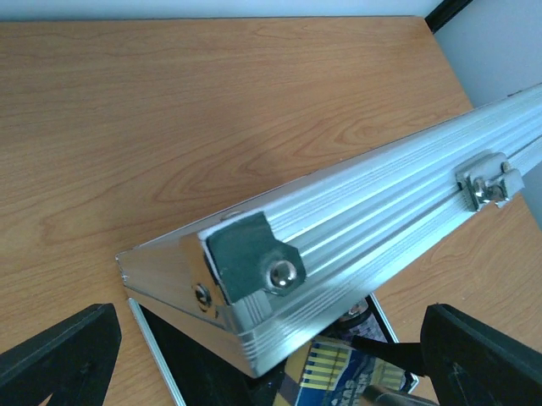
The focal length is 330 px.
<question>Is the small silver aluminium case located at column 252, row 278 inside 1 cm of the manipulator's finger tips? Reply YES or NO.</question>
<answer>NO</answer>
